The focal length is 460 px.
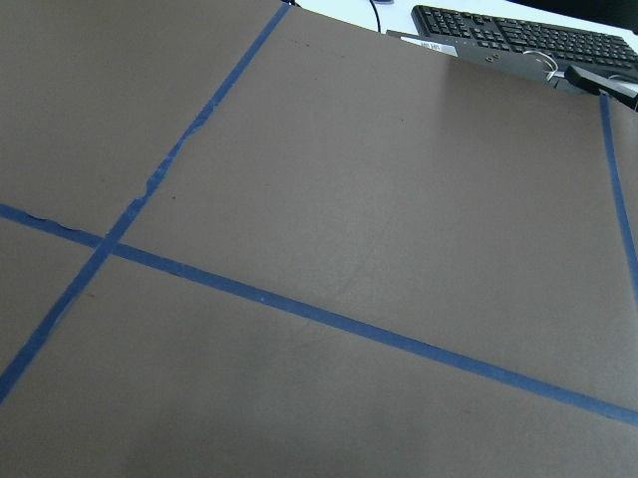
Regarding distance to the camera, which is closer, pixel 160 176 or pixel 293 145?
pixel 160 176

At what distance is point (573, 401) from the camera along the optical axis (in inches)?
12.29

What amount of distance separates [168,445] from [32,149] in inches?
9.94

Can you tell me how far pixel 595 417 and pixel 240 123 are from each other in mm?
359

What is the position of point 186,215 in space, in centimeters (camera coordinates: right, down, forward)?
(-10.0, -1.6, 34.6)

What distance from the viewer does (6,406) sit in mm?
247

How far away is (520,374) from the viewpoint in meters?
0.32

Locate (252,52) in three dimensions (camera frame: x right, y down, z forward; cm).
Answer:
(-7.2, -19.7, 49.1)

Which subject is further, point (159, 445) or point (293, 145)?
point (293, 145)

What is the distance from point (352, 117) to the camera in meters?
0.46

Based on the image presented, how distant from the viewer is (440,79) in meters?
0.53

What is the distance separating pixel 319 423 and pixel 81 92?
1.130 feet

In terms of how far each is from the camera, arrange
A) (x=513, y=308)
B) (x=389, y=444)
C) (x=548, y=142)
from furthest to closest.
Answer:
(x=548, y=142), (x=513, y=308), (x=389, y=444)

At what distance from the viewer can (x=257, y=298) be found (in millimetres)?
314

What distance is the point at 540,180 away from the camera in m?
0.45

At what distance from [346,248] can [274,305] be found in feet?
0.25

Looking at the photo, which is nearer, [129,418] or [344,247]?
[129,418]

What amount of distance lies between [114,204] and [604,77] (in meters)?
0.81

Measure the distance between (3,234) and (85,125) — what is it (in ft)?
0.39

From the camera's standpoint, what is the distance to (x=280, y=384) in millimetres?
282

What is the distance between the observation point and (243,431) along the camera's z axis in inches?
10.32

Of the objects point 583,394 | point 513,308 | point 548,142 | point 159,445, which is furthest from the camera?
point 548,142

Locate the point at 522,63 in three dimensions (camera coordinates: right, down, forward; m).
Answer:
(0.296, -0.255, 0.673)
